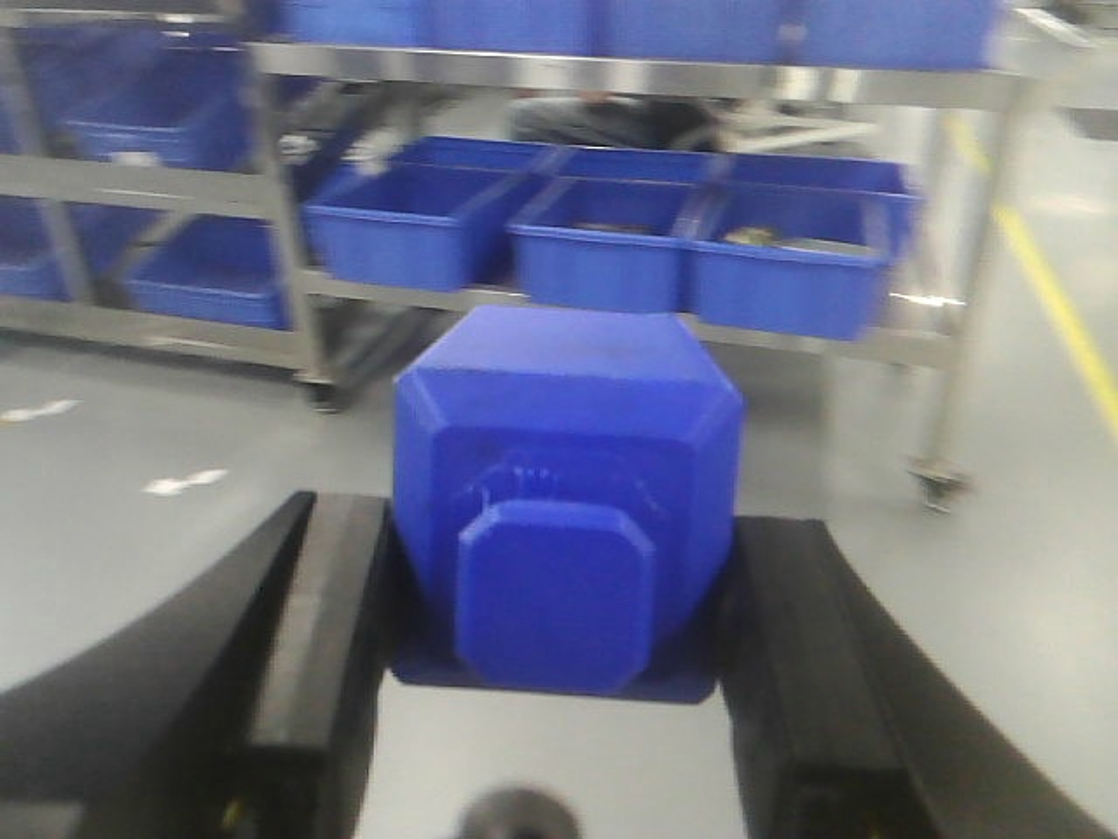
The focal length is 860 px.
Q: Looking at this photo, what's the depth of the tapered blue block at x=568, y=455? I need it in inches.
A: Its depth is about 3.9 inches.
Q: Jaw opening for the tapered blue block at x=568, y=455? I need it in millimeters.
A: Maybe 42 millimeters.
